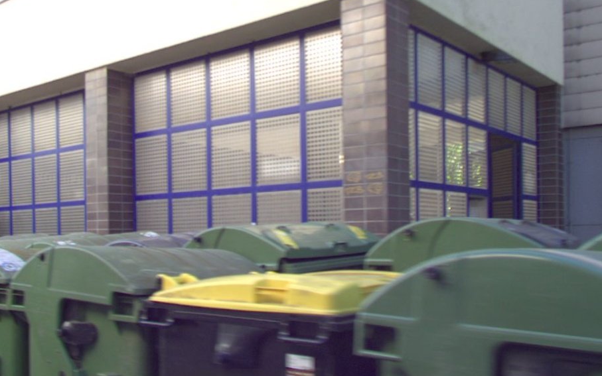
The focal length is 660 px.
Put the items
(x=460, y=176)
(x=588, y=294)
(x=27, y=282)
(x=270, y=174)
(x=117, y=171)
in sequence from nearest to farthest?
(x=588, y=294)
(x=27, y=282)
(x=270, y=174)
(x=460, y=176)
(x=117, y=171)

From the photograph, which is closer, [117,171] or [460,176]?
[460,176]

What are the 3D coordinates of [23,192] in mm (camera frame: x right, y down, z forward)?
(-4893, 62, 11217)

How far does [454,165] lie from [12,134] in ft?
25.3

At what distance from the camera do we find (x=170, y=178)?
8934mm

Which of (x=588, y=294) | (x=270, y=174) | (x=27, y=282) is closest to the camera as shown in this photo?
(x=588, y=294)

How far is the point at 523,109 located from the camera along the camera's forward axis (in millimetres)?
10819

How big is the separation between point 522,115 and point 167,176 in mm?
5555

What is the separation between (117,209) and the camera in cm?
914

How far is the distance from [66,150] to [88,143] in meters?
1.39

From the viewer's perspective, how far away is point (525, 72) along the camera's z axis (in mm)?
10545

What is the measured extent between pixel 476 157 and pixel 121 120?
4883 mm

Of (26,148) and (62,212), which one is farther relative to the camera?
(26,148)

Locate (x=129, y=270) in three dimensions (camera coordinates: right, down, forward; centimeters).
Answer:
(-80, 37, 301)

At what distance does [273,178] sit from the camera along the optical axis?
7.94 metres

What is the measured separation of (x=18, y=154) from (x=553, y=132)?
904cm

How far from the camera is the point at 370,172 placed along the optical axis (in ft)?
22.0

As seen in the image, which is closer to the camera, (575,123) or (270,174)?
(270,174)

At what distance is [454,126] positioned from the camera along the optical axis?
862 centimetres

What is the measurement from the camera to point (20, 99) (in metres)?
10.9

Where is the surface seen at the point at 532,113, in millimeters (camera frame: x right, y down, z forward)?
(3652, -1141, 11220)

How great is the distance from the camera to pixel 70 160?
34.3 feet

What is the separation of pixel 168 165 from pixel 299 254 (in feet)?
17.5
